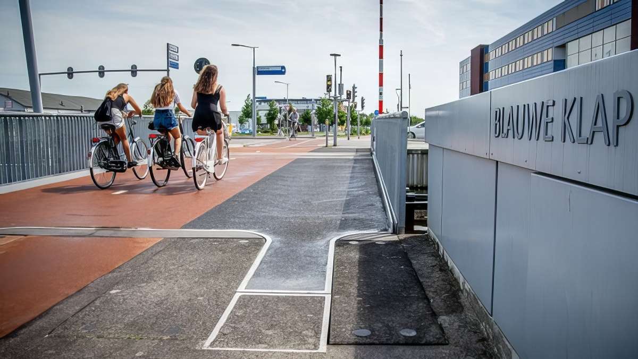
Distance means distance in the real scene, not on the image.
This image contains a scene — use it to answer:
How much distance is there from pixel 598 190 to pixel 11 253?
4.93m

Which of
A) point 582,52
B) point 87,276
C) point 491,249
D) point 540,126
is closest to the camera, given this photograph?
point 540,126

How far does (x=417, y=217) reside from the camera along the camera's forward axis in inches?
336

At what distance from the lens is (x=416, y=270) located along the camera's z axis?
4.43m

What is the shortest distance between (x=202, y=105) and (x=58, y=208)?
295cm

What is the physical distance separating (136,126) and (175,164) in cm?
442

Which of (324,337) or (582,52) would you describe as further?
(582,52)

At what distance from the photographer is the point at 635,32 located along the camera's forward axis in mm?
36938

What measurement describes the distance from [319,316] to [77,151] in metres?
8.94

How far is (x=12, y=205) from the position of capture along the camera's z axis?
297 inches

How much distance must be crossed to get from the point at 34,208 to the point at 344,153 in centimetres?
1540

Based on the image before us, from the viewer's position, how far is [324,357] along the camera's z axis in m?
2.91

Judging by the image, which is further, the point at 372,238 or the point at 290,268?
the point at 372,238

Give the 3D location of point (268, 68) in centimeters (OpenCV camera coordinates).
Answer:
(-525, -1151, 5616)

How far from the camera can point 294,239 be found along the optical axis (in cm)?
554

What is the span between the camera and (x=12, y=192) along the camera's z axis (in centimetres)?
872

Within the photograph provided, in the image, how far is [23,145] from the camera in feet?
29.7

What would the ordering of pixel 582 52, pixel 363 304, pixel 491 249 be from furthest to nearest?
1. pixel 582 52
2. pixel 363 304
3. pixel 491 249

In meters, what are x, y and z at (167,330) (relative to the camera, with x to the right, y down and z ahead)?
(-0.91, 0.91, 3.28)

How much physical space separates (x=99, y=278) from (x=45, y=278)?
415mm

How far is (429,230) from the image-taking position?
5.55 meters

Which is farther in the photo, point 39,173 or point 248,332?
point 39,173

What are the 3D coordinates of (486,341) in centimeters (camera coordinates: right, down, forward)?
(95, 91, 306)
